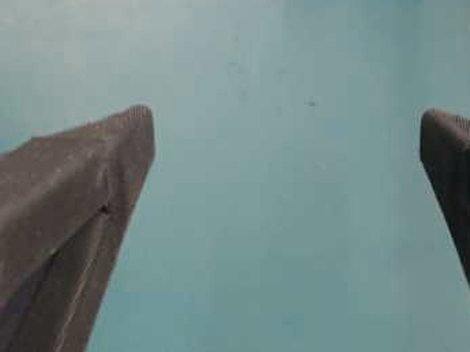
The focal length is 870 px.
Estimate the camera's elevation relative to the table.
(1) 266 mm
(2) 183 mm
1
